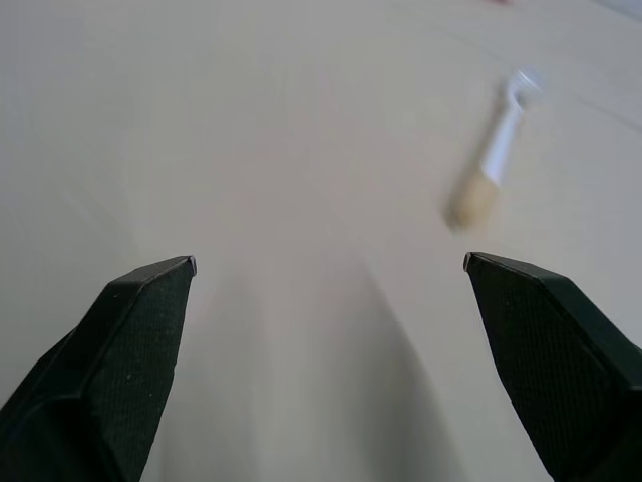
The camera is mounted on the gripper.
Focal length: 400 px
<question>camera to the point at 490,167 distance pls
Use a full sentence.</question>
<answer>From the viewpoint of this photo, the point at 490,167 is 19.0 cm away.</answer>
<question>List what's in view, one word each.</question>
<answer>Gripper, surface, stick</answer>
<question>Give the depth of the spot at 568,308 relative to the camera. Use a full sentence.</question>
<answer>Looking through the camera, the spot at 568,308 is about 6.6 cm away.</answer>
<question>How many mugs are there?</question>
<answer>There are no mugs in view.</answer>
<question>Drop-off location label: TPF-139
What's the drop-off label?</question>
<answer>It's TPF-139</answer>
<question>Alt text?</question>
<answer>A blurry white and tan stick-like object lies on a pale surface beyond two black gripper fingers.</answer>
